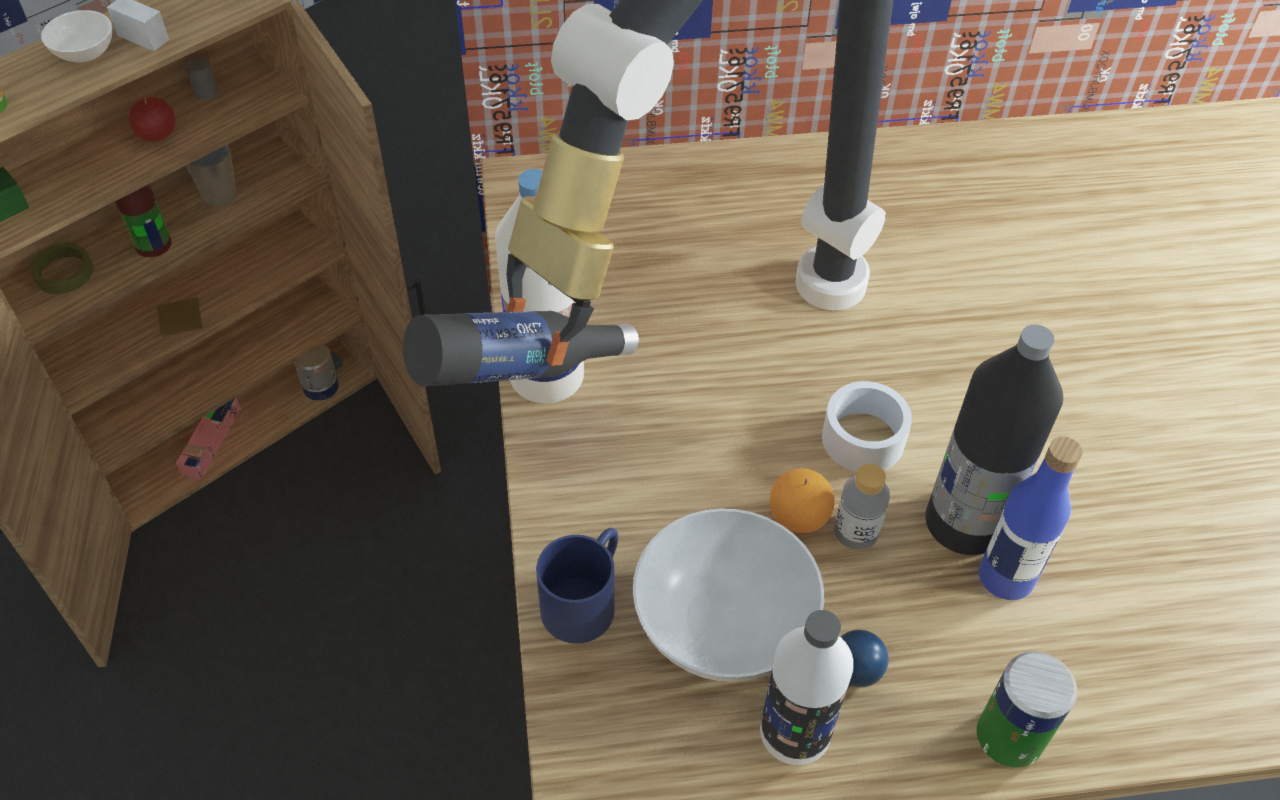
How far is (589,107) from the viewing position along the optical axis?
1.049 meters

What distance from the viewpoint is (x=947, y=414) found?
1.517 metres

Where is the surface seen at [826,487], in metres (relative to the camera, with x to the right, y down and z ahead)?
(0.199, 0.093, 1.383)

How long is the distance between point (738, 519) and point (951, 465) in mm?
225

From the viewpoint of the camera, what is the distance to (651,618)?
1316mm

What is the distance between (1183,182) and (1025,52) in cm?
27.9

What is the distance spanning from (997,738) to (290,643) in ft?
4.946

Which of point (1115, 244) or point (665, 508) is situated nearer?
point (665, 508)

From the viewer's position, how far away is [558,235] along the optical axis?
43.14 inches

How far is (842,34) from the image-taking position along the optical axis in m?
1.296

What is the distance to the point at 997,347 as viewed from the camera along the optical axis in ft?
5.187

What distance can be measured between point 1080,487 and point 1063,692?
34.8cm

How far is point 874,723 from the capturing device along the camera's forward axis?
1.281 meters

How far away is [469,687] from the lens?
91.37 inches

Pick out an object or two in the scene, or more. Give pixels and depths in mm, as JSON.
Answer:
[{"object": "bottle", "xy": [995, 441], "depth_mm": 1244}]

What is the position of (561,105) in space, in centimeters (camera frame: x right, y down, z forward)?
(-10.4, -39.1, 172.2)

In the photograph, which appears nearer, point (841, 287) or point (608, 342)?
point (608, 342)

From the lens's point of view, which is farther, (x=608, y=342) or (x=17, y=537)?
(x=17, y=537)
